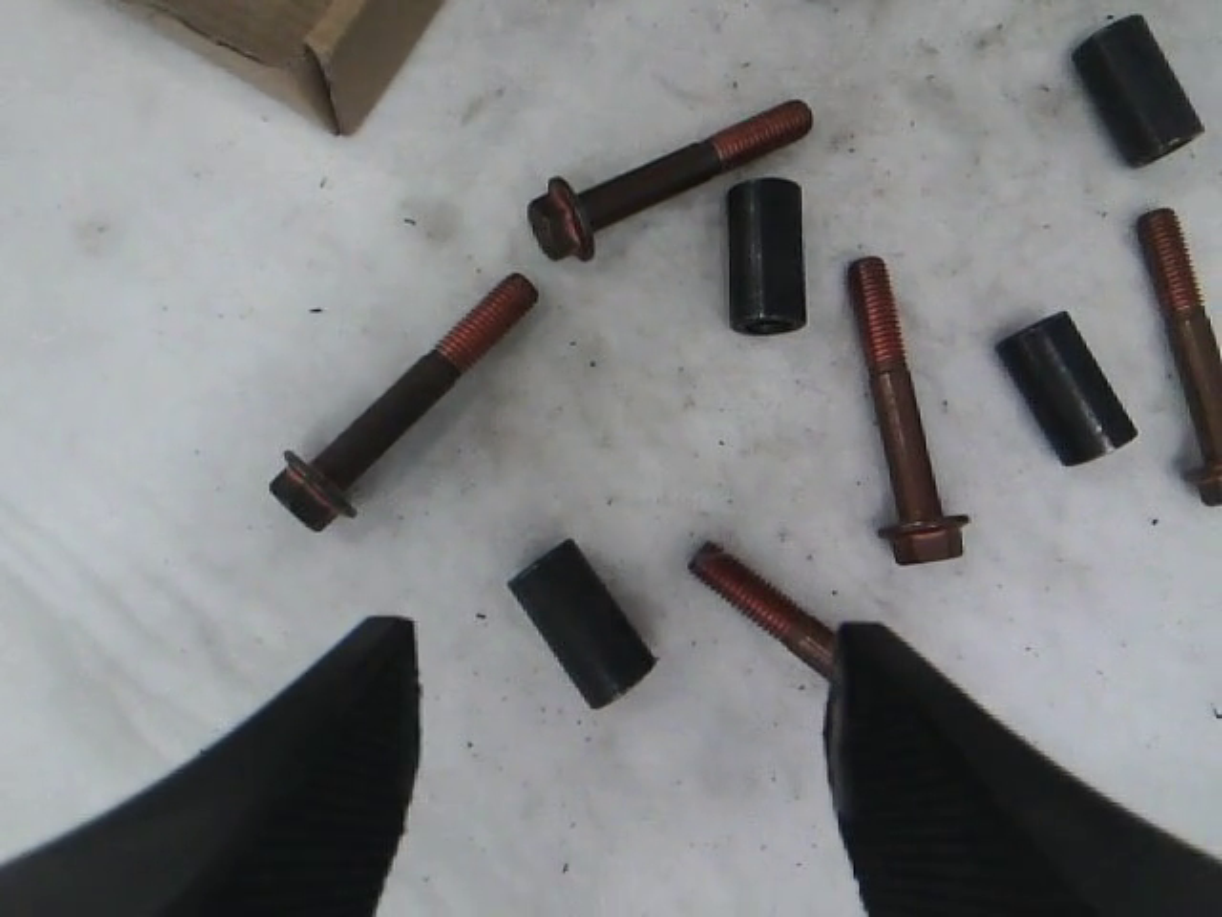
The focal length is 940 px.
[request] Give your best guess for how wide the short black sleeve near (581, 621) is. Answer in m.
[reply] 0.017
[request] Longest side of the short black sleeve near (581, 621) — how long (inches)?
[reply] 1.3
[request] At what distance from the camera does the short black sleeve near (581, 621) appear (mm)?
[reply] 201
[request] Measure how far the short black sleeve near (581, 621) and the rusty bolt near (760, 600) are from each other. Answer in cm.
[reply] 4.1
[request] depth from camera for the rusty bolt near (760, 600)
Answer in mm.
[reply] 211
